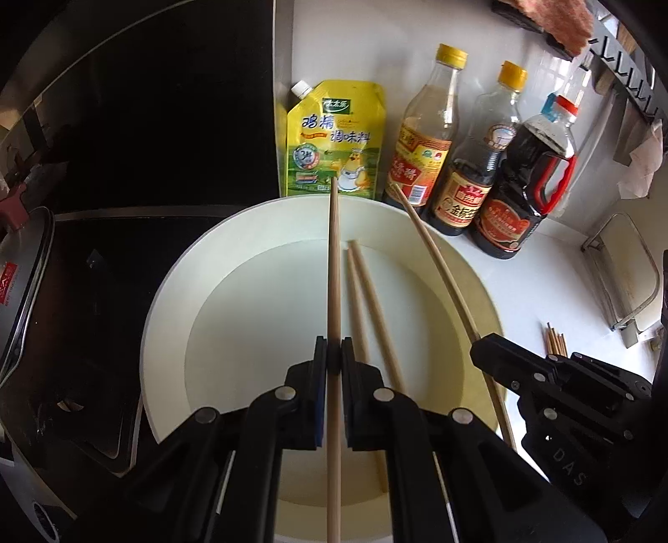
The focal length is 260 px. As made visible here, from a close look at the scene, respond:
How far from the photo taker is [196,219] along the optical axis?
323mm

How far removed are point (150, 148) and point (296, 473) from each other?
39.4cm

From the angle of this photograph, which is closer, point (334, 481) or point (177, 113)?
point (334, 481)

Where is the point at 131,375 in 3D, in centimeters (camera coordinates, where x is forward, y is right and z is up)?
(19.5, -21.5, -10.2)

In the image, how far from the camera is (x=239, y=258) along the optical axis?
0.25 meters

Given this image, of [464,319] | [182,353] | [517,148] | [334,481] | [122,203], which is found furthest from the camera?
[122,203]

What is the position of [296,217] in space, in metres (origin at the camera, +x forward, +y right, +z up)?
(0.253, -0.038, 0.063)

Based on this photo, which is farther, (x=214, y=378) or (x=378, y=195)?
(x=378, y=195)

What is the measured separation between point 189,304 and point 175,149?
0.657 feet

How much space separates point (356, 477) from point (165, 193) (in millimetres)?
417

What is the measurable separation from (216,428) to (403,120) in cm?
31.5

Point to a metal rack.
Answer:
(626,272)

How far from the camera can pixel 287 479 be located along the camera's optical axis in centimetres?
15.3

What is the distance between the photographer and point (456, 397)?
7.91 inches

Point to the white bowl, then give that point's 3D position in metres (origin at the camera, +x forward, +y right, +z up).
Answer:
(266, 217), at (0.239, -0.066, 0.060)

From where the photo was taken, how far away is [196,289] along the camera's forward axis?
0.703 ft

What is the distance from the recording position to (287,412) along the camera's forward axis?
0.07 metres

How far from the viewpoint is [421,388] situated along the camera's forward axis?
0.676 feet

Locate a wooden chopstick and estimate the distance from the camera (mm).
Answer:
(335,267), 152 mm

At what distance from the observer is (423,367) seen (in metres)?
0.22
